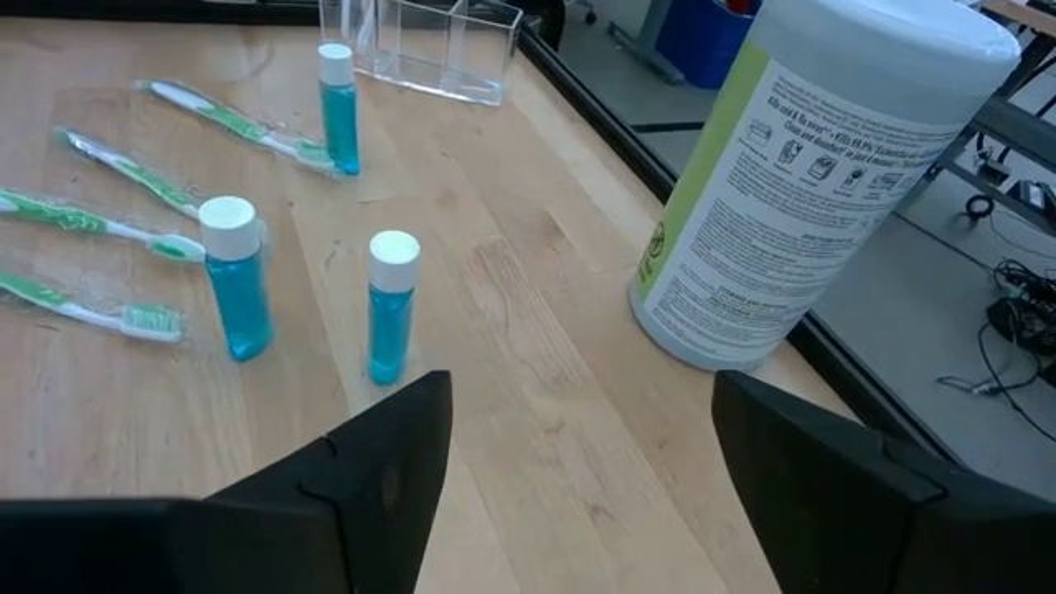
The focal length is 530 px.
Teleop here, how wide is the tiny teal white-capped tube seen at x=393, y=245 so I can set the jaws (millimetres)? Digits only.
19

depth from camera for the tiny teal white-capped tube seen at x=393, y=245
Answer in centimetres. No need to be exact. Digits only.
24

